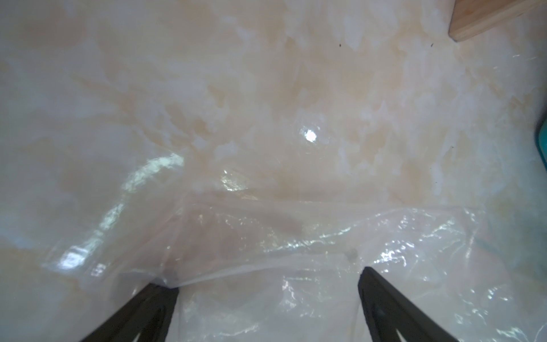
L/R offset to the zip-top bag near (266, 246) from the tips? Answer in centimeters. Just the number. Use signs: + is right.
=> -0.2
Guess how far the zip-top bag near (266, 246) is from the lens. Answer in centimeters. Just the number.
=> 11.3
